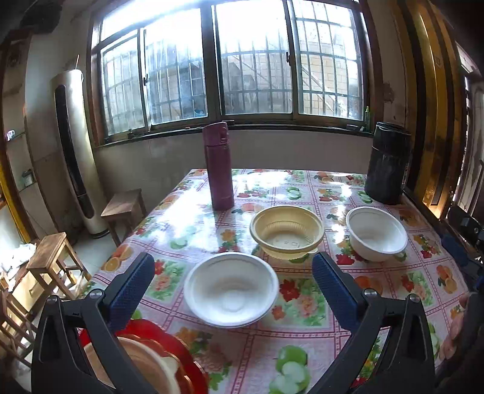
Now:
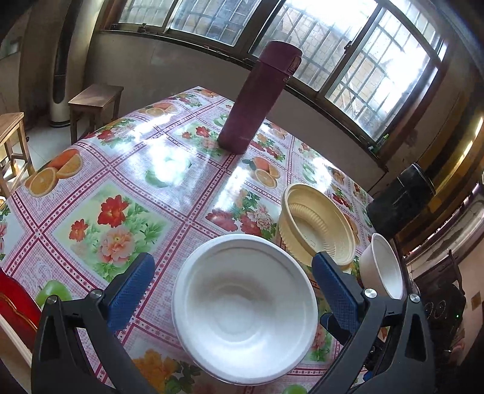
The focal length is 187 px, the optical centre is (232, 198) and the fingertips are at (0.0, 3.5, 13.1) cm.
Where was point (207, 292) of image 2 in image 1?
[212, 292]
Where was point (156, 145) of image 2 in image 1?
[173, 226]
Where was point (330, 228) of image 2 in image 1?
[307, 226]
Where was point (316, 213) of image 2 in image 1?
[292, 221]
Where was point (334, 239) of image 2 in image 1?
[313, 233]
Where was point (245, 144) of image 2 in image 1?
[230, 200]
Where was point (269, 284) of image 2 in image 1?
[250, 277]
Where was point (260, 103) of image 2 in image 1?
[221, 171]
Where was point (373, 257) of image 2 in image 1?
[351, 231]
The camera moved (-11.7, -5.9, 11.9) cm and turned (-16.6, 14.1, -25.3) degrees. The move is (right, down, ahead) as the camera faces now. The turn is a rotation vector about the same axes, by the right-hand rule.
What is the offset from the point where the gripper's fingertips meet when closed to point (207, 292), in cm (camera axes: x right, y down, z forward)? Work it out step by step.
In image 1: (212, 292)
Lens distortion: significant, but it mostly cancels in the depth
Corrected for the turn = (212, 292) rotated by (16.6, -14.1, 25.3) degrees = (141, 210)
Disparity in y = 210 - 292 = -82 px
Pixels from centre = 210 - 198 = 12 px
Depth = (focal length · move down - pixels from centre · move ahead) / disparity = (187 · (-5.9) - 12 · 11.9) / (-82) = (-1103.3 - 142.8) / (-82) = -1246.1 / (-82) = 15.2 cm
Right of the camera ≈ -2.2 cm
Down from the camera ≈ 8.5 cm
Offset = (right, down, depth) - fingertips = (-2.2, 8.5, 15.2) - (0.0, 3.5, 13.1) = (-2.2, 5.0, 2.1) cm
Would closing now pinch that exact spot? no
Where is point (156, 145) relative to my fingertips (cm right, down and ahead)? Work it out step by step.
In image 1: (173, 226)
Lens distortion: too large to triangulate
Depth ≈ 26.0 cm
Right of the camera ≈ -11.6 cm
Down from the camera ≈ -8.1 cm
Offset = (right, down, depth) - fingertips = (-11.6, -8.1, 26.0) - (0.0, 3.5, 13.1) = (-11.6, -11.6, 12.9) cm
Would closing now pinch that exact spot? no
